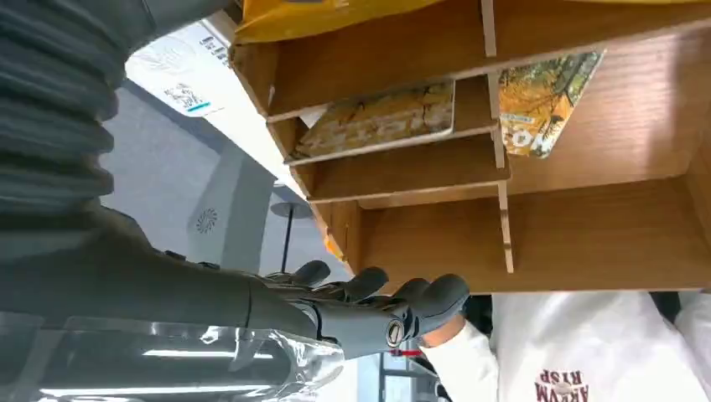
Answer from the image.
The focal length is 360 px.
What is the distance between the camera and the point at [649, 308] in inches?
=> about 27.2 inches
How far back from the lens is the point at [621, 297] in inches?
=> about 27.8 inches
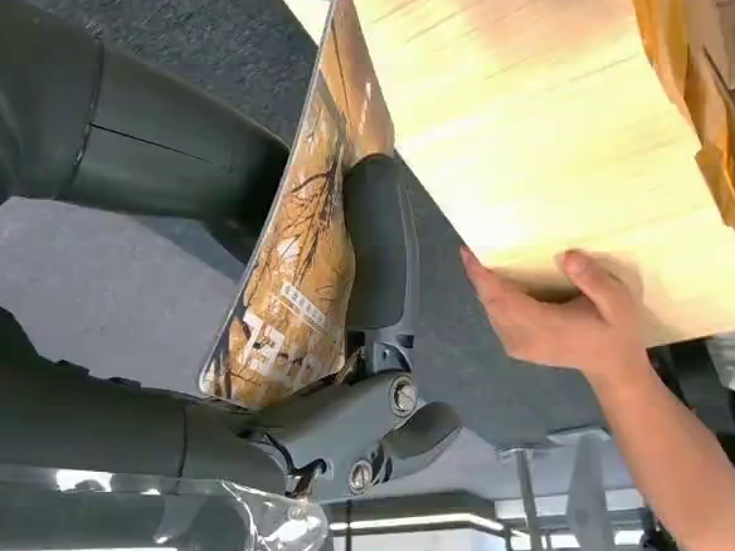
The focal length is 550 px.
What is the distance between the camera and the point at [582, 254] in inches?
=> about 15.5 inches
How far back from the lens is the point at [298, 78] in inches?
=> about 48.1 inches
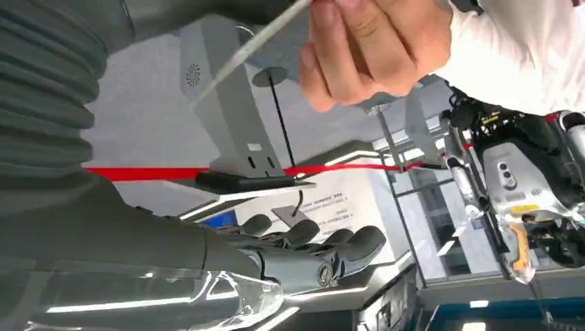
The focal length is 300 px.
What is the distance between the camera and the point at [570, 244] in inches?
=> about 50.8 inches
How far back from the lens is the point at [519, 148] in inches?
=> about 53.7 inches
